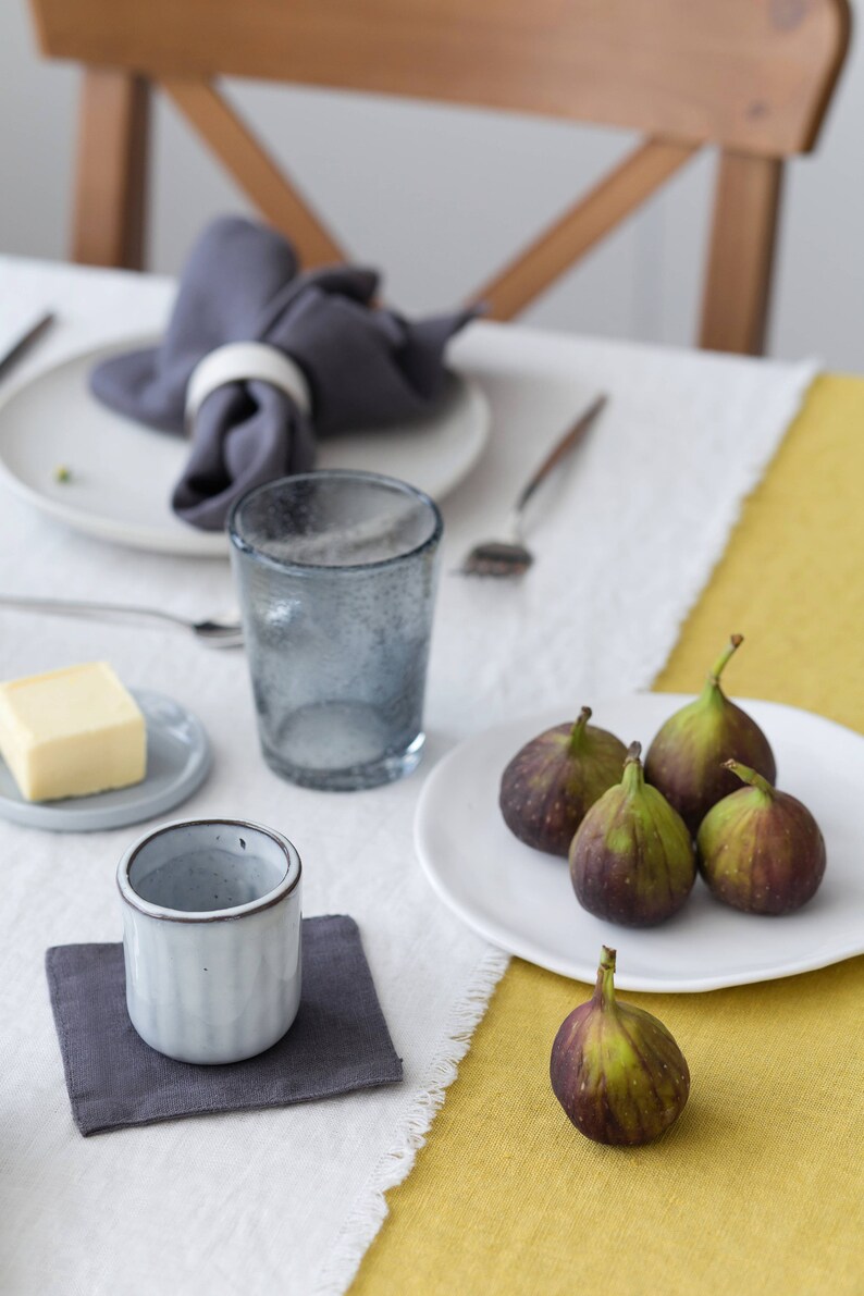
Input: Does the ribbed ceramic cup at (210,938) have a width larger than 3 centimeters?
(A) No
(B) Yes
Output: B
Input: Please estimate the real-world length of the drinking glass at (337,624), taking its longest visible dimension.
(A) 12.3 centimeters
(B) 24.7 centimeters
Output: A
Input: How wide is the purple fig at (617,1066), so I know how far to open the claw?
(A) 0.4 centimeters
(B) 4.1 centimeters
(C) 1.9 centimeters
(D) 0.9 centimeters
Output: B
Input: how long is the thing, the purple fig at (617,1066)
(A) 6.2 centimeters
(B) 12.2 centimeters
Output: A
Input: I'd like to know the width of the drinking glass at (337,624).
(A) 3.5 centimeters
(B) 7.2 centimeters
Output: B
